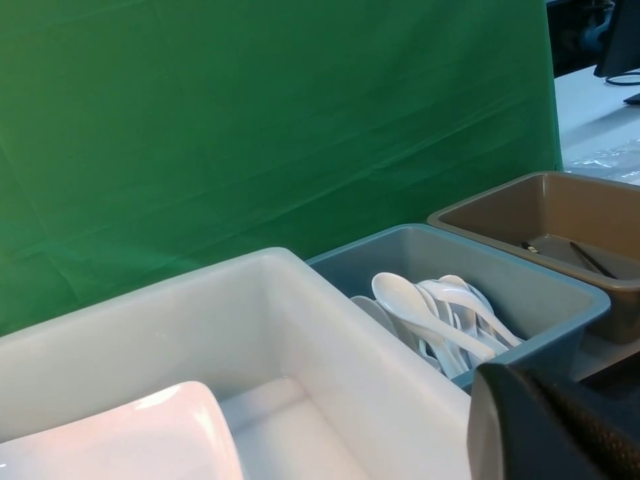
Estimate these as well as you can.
**How far into the scene is the surface at (463, 443), counting from the camera?
a: 36.7 cm b: 68.5 cm**
a

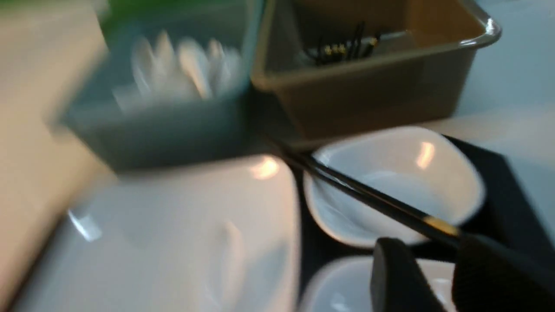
**How far into the scene is the surface at (138, 164), counting from the camera?
a: 24.4 cm b: 47.1 cm c: 12.7 cm d: 6.6 cm**
b

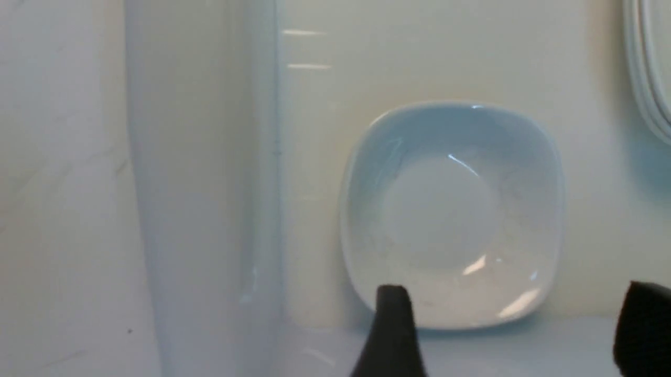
**How far into the scene is the surface at (159, 301), counting from the camera?
a: 27.6 cm b: 15.6 cm**
a

